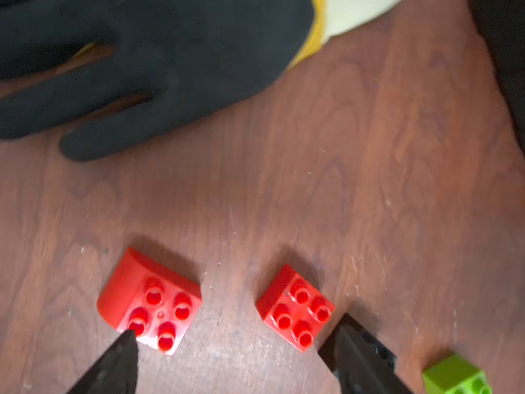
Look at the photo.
The square red brick at column 296, row 311 is the goal: which vertical direction on screen gets the black work glove there? Down.
relative to the black work glove, is the square red brick at column 296, row 311 left or right in the picture? Right.
Which way, left or right, should the rounded red brick at column 152, row 304 be dragged across the image to reach the square red brick at column 296, row 311? Right.
The black work glove stays where it is. Does the rounded red brick at column 152, row 304 need to move up or down in the image to get there? Up.
